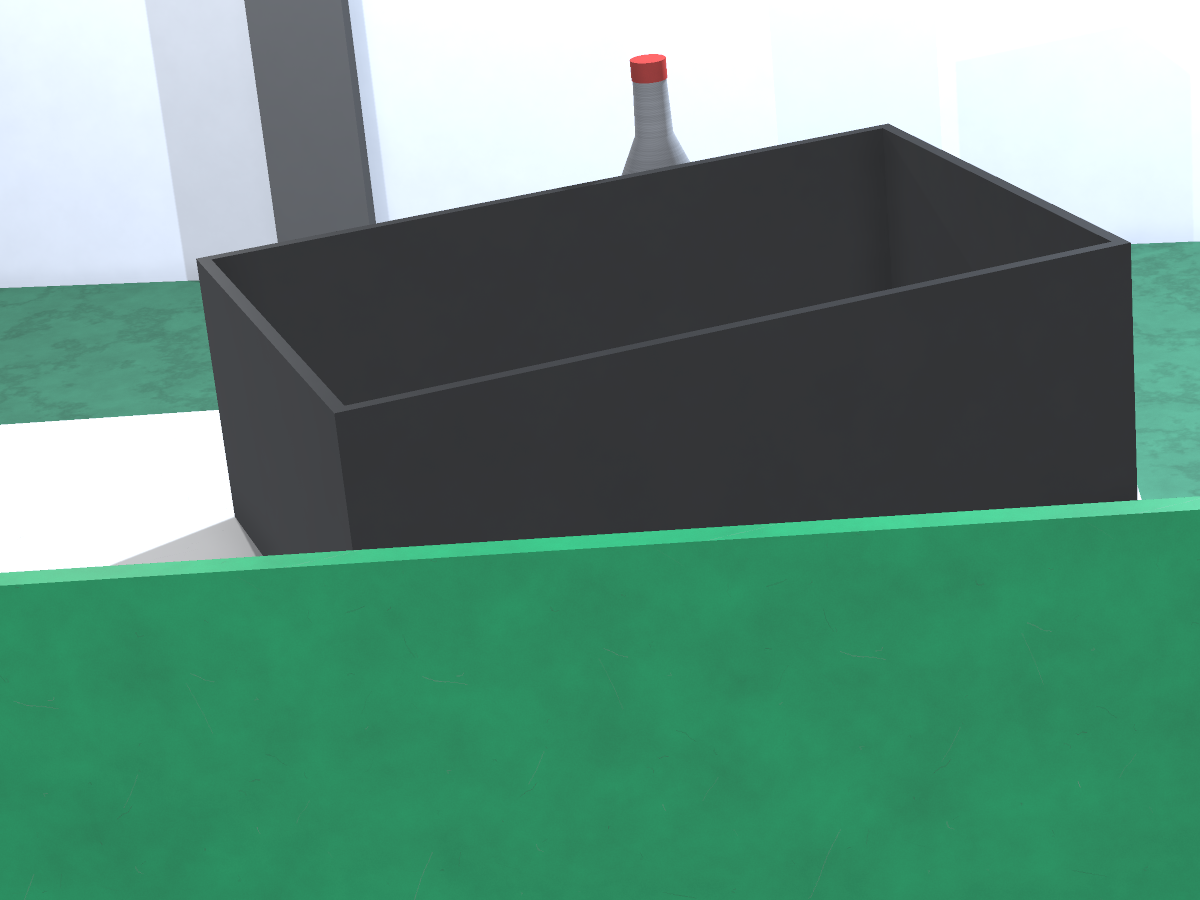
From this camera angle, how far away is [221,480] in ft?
8.00

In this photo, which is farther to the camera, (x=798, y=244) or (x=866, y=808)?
(x=798, y=244)

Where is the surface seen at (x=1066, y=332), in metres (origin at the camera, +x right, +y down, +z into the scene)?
(0.338, -0.085, 2.112)

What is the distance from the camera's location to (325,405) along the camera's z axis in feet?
6.40

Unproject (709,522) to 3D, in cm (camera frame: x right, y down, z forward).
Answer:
(7.7, 5.1, 205.6)

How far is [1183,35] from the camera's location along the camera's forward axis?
4.55 m

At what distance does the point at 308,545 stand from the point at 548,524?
19.8 centimetres

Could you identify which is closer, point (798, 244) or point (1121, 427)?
point (1121, 427)

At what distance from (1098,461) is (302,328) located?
63.6 centimetres

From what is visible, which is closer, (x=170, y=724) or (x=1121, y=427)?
(x=170, y=724)

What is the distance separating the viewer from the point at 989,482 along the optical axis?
212.9cm

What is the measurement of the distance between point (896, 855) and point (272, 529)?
0.62m

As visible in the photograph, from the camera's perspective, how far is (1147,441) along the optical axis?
3912 millimetres

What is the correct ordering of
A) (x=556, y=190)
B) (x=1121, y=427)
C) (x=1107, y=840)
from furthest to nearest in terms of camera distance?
(x=556, y=190) > (x=1121, y=427) > (x=1107, y=840)

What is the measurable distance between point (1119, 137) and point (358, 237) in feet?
8.37

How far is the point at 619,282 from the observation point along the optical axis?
2407 millimetres

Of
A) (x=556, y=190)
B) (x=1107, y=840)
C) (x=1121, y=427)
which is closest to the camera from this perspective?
(x=1107, y=840)

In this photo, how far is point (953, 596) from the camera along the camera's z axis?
1.75 m

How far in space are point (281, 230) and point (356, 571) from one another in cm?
310.8

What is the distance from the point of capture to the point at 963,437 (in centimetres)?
210.9

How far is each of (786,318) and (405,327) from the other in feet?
1.42

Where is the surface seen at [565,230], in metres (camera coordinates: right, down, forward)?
(-0.028, -0.179, 2.375)

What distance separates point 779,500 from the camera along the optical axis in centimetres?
207.1
